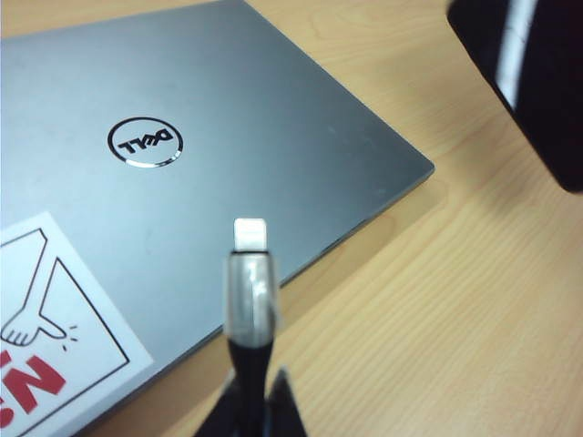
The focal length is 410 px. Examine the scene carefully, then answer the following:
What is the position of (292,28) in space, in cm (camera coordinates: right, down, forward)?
(-0.6, -18.3, 39.8)

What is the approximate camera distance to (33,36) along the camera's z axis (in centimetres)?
26.4

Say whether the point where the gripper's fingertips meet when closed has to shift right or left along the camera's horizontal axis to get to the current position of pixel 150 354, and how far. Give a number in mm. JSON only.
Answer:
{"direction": "left", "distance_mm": 53}

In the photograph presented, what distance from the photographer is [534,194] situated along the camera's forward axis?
1.128 ft

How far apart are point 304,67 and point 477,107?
0.185 metres

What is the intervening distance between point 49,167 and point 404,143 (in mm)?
226

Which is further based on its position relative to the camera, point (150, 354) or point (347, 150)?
point (347, 150)

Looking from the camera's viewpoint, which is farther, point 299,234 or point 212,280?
point 299,234

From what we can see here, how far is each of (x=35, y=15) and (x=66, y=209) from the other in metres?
0.204

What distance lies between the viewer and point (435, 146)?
1.144 feet

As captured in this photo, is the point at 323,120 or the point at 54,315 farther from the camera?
the point at 323,120

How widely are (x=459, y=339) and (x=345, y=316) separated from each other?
70mm

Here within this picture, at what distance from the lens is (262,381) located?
0.270ft

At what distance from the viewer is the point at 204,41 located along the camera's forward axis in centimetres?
31.1

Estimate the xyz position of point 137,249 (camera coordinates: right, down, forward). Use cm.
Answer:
(-7.7, 1.4, 19.8)

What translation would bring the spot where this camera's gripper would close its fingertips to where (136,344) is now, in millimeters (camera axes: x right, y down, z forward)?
(-59, 14, 78)

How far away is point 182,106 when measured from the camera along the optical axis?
264 millimetres

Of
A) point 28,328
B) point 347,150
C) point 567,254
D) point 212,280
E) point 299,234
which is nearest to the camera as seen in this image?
point 28,328

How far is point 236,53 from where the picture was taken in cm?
31.4

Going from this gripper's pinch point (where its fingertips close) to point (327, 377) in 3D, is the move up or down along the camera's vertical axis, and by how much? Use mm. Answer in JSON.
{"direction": "down", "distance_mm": 41}

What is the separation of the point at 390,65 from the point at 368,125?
13.6 cm

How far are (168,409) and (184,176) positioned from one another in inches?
4.67

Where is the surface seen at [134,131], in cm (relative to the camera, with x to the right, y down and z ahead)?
(-9.6, -5.1, 24.1)

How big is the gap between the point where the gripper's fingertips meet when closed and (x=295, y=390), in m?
0.114

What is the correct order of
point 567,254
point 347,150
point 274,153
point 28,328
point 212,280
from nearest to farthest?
point 28,328 → point 212,280 → point 274,153 → point 347,150 → point 567,254

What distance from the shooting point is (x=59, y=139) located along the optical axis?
0.223 metres

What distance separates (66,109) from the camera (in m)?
0.237
